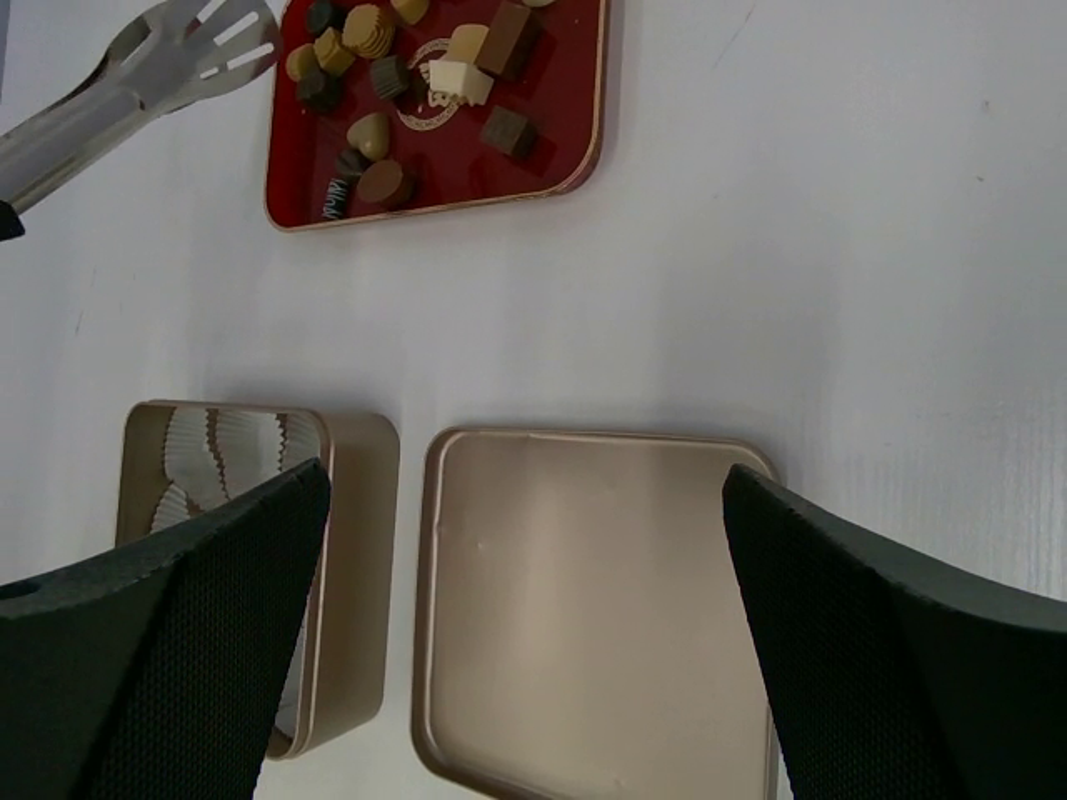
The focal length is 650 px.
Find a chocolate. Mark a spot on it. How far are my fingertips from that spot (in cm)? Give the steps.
Where the fingertips would meet: pixel (523, 478), depth ≈ 14.9 cm
Chocolate: pixel (512, 34), depth ≈ 34.1 cm
Forward = object depth - fingertip depth = 34.1 - 14.9 = 19.2 cm
Right of the fingertips ≈ -0.9 cm
Down from the fingertips ≈ -21.0 cm
Distance = √(forward² + right² + down²) = √(19.2² + (-0.9)² + (-21.0)²) = 28.5 cm
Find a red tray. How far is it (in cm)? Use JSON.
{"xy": [460, 174], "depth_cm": 37.1}
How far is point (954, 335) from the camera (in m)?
0.25
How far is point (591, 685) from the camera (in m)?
0.32
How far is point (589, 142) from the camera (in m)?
0.33
